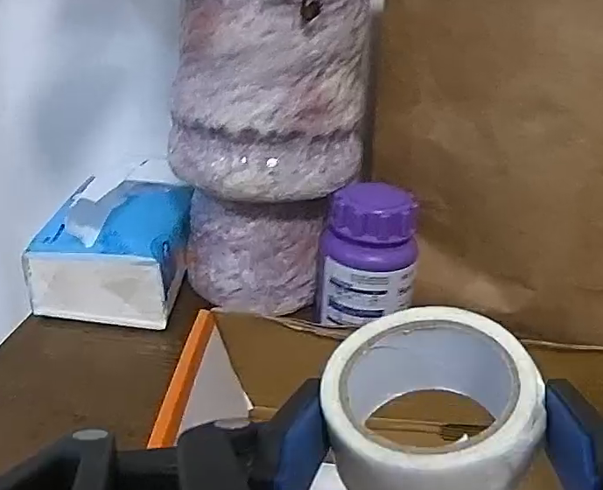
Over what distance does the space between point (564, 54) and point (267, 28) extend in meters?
0.182

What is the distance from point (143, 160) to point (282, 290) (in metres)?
0.187

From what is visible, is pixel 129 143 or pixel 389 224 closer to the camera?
pixel 389 224

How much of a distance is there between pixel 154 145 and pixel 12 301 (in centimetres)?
28.2

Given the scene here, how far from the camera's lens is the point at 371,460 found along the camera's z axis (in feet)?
0.404

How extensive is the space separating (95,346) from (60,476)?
34.7 centimetres

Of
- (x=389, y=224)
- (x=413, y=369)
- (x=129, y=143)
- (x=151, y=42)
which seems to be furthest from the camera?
(x=129, y=143)

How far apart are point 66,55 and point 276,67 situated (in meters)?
0.275

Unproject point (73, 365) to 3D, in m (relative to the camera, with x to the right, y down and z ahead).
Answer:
(-0.150, 0.076, 0.402)

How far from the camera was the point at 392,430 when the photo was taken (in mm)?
361

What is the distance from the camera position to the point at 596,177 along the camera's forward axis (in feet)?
1.281

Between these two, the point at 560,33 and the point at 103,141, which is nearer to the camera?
the point at 560,33

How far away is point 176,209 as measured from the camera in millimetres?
481

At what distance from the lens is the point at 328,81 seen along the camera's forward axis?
1.270 feet

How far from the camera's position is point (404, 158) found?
443 millimetres

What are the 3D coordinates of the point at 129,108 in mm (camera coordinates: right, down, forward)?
(-154, -117, 551)

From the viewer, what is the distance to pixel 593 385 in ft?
1.110

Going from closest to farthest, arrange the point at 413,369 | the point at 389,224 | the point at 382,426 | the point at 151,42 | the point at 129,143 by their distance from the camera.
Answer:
the point at 413,369 → the point at 382,426 → the point at 389,224 → the point at 151,42 → the point at 129,143

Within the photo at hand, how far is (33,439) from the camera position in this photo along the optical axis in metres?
0.341

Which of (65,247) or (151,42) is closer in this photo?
(65,247)

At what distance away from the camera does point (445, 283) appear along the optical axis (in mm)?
452

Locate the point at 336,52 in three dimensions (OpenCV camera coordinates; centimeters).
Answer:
(1.9, -11.5, 38.2)

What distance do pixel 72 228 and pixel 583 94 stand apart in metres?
0.344
